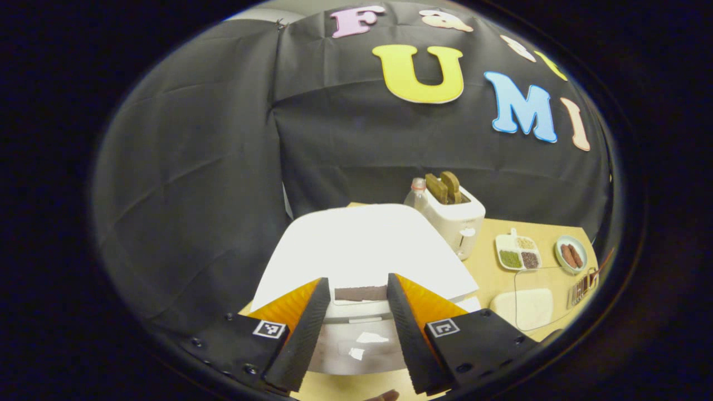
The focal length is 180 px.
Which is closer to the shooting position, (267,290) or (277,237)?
(267,290)

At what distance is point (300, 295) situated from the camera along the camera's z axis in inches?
4.35

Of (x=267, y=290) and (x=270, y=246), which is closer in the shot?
(x=267, y=290)

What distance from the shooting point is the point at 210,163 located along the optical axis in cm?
47.4

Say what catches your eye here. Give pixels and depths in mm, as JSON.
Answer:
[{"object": "dark strip", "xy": [359, 293], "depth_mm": 142}, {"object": "white rice cooker", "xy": [362, 245], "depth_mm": 220}]

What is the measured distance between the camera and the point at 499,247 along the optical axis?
0.384 meters

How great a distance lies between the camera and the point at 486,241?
0.438 meters

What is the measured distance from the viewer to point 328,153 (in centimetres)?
72.1

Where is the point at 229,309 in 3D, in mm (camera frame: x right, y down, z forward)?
(-593, 557, 512)

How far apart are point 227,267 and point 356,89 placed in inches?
38.16

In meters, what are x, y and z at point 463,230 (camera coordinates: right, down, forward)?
(0.235, 0.066, 0.338)

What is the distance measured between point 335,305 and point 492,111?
76.4 cm

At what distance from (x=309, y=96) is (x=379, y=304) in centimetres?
82.0

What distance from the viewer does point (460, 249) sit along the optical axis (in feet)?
1.212

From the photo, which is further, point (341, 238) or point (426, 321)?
point (341, 238)

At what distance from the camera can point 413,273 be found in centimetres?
16.6

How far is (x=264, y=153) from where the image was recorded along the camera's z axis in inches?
27.22

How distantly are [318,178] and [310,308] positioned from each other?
2.455ft
